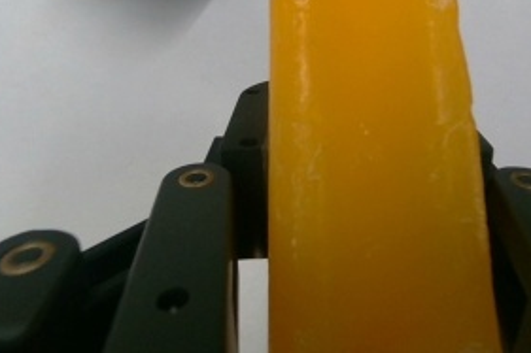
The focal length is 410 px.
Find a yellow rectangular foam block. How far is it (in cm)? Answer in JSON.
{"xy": [382, 287], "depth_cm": 6.6}
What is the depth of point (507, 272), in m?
0.070
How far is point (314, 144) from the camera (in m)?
0.072
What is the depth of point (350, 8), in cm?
7.9
